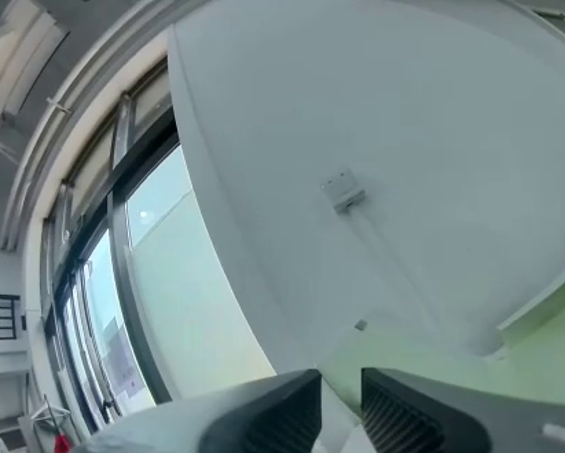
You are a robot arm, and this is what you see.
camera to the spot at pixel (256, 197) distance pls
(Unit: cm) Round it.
61 centimeters
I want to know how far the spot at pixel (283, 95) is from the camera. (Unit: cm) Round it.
71 centimeters
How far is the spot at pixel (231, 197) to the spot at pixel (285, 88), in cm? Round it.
45 centimeters
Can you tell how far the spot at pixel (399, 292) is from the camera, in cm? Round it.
39 centimeters
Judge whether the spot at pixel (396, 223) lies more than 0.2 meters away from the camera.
Yep
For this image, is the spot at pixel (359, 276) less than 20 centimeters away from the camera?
Nope
